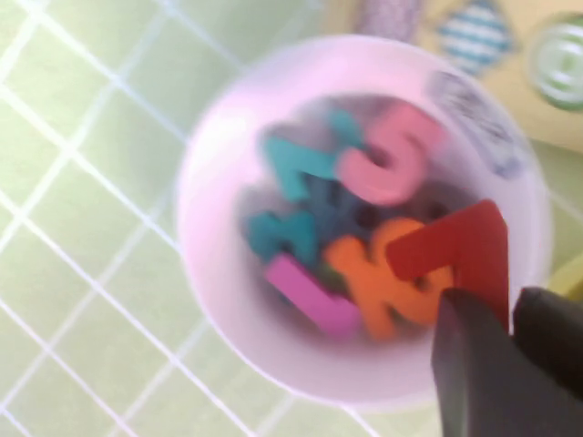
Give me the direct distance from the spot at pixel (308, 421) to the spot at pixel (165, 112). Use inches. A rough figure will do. approx. 6 inches
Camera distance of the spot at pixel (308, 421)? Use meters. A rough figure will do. approx. 0.23 meters
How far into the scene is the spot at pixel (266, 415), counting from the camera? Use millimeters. approx. 239 millimeters
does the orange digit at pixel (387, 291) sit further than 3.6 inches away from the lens yes
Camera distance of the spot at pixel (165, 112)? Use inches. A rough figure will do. approx. 10 inches
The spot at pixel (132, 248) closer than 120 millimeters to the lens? no
